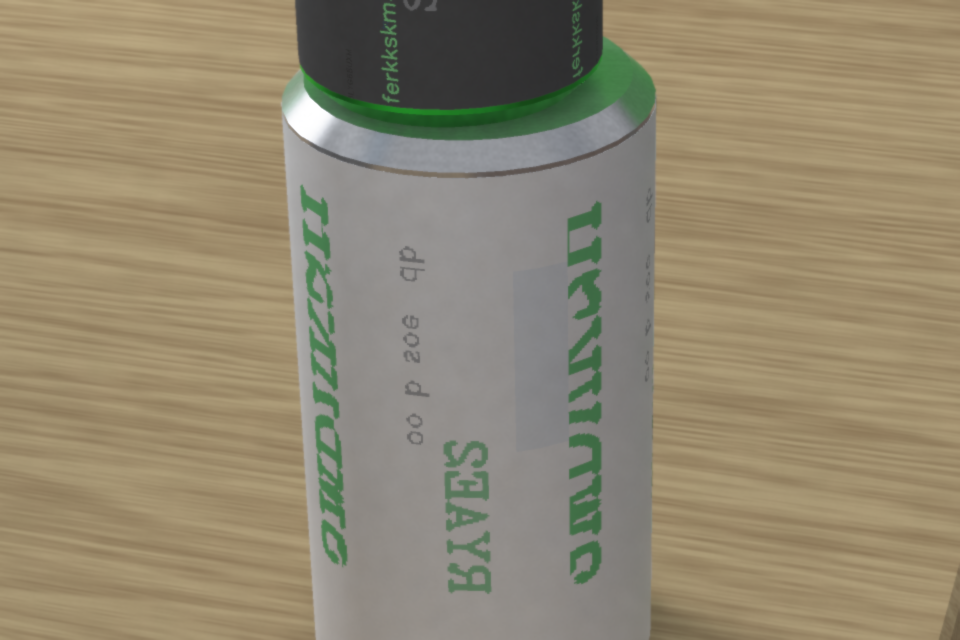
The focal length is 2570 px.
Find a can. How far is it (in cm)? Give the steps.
Location: (478, 365)
Opposite edges: (296, 337), (653, 337)
Span in the image = 653 − 296 = 357 px
True span ≈ 6.4 cm
Depth = focal length × true span ÷ span in the image = 2570 × 6.4 ÷ 357 = 46.1 cm
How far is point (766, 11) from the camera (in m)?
0.803
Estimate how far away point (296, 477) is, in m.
0.566
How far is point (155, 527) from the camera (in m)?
0.550
